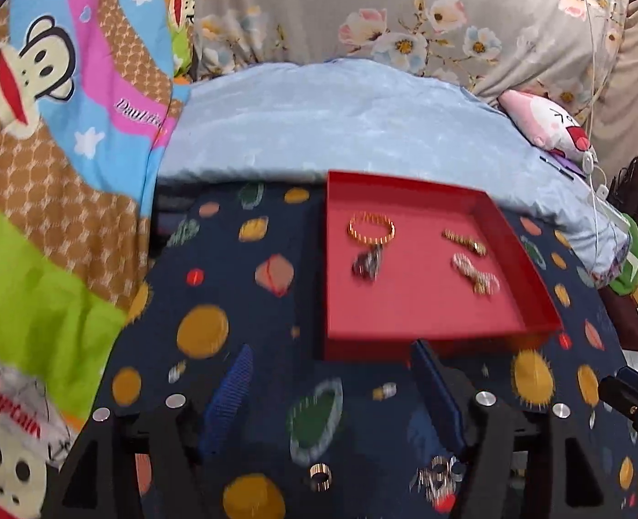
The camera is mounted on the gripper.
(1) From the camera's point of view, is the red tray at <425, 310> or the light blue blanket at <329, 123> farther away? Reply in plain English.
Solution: It would be the light blue blanket.
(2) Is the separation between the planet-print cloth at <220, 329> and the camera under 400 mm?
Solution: Yes
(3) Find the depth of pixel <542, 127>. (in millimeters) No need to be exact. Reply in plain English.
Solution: Looks like 678 mm.
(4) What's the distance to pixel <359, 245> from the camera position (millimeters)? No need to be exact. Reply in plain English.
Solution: 329 mm from the camera.
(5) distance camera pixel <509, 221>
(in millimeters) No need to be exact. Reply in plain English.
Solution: 397 mm from the camera.
